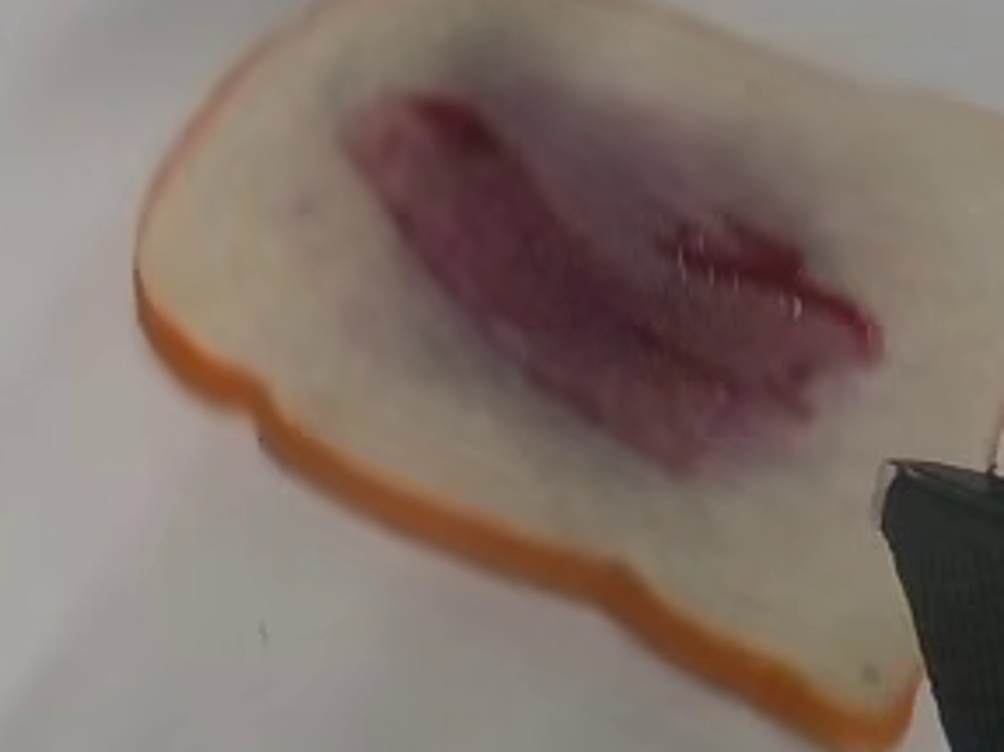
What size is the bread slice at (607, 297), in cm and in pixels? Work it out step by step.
True size ≈ 13.2 cm
Edges: (191, 123), (991, 457)
Apparent size = √((991 - 191)² + (457 - 123)²) = 867 px
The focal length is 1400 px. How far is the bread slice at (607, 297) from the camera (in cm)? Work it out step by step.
Depth = focal length × true size / apparent size = 1400 × 13.2 / 867 = 21.3 cm
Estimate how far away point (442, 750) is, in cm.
18.6
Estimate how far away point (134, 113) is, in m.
0.252
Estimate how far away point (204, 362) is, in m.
0.212
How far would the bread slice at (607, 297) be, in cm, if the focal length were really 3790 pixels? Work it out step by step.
Depth = focal length × true size / apparent size = 3790 × 13.2 / 867 = 57.7 cm
